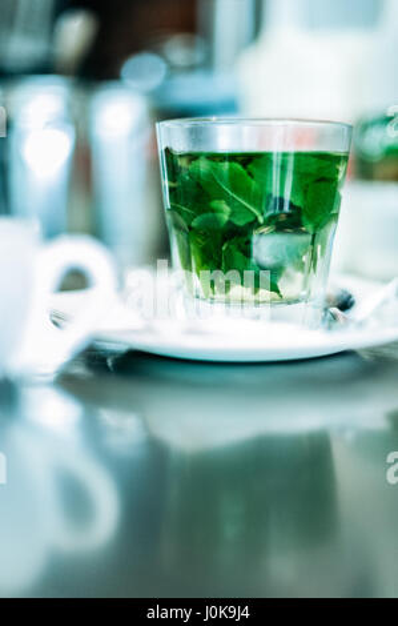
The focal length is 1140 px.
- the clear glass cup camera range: 50 centimeters
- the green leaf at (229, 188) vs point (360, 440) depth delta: 10 centimeters
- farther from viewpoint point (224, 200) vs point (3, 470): point (224, 200)
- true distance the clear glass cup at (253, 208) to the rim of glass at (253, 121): 4 centimeters
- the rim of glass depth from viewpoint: 49 centimeters
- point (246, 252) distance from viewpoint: 50 centimeters
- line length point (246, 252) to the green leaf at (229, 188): 3 centimeters
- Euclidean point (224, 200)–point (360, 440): 14 centimeters
